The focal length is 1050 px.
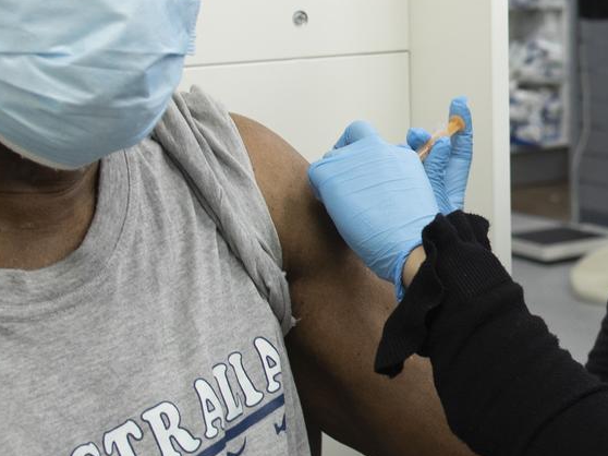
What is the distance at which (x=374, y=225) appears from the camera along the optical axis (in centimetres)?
129

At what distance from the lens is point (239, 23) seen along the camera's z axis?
5.34ft

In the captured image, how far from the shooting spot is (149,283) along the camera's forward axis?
1140 millimetres

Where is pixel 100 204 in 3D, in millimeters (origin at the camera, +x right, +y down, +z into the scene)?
(-222, -26, 1154)

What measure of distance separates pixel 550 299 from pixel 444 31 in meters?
3.14

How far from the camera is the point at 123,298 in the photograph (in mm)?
1110

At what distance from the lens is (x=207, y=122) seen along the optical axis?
1.32m

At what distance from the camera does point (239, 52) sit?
1638 millimetres

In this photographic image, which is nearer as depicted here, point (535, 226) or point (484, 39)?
point (484, 39)

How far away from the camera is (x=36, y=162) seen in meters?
1.05

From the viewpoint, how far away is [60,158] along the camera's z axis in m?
1.03

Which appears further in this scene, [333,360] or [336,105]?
[336,105]

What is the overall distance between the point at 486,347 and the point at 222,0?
73 centimetres

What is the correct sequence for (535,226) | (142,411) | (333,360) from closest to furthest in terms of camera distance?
(142,411)
(333,360)
(535,226)

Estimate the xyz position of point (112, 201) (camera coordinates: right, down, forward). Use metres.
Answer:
(-0.21, -0.03, 1.16)

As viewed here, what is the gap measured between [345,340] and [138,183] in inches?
13.7

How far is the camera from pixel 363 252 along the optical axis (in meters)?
1.32

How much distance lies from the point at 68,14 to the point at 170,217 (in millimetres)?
313

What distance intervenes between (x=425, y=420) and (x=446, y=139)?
0.42m

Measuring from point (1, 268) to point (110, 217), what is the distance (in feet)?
0.45

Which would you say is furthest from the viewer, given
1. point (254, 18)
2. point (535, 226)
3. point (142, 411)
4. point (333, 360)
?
point (535, 226)

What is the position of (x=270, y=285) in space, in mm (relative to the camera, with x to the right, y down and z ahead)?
(-39, 67, 1246)

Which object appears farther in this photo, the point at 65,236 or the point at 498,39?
the point at 498,39
